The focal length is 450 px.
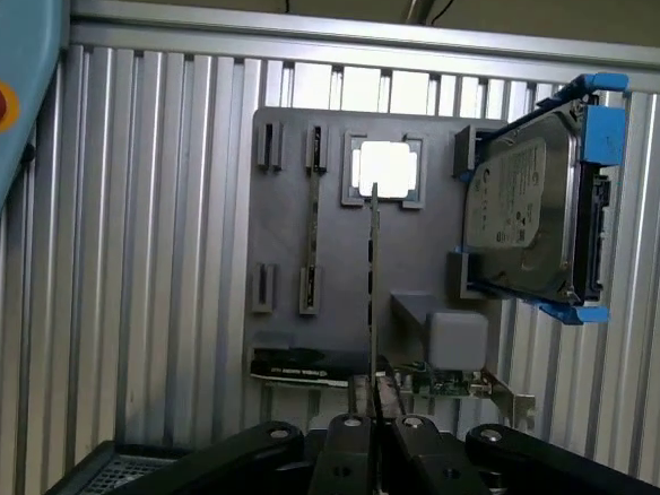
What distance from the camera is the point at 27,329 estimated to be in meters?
0.360

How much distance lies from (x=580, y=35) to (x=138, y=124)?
1293mm

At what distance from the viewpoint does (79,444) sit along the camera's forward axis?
358mm

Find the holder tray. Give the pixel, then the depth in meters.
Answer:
(286, 244), 0.356 meters

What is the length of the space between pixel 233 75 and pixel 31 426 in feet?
1.085

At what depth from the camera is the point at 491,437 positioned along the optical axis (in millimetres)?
99

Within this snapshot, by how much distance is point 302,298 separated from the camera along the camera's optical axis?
33.8 cm

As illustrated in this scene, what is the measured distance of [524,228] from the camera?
0.253 m

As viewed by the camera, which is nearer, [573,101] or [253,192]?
[573,101]

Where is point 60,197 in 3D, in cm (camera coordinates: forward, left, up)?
(35.9, 21.7, 4.1)

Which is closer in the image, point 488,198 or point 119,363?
point 488,198

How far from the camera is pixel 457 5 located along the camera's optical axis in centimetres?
121.0

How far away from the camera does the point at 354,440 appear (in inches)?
3.86

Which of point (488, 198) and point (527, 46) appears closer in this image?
point (488, 198)

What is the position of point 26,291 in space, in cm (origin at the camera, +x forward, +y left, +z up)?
(36.0, 24.7, -3.5)

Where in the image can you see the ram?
[373,287]

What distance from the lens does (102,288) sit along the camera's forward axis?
360 mm

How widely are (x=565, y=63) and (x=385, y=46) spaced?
149 millimetres

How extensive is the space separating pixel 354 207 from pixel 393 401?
0.788 feet
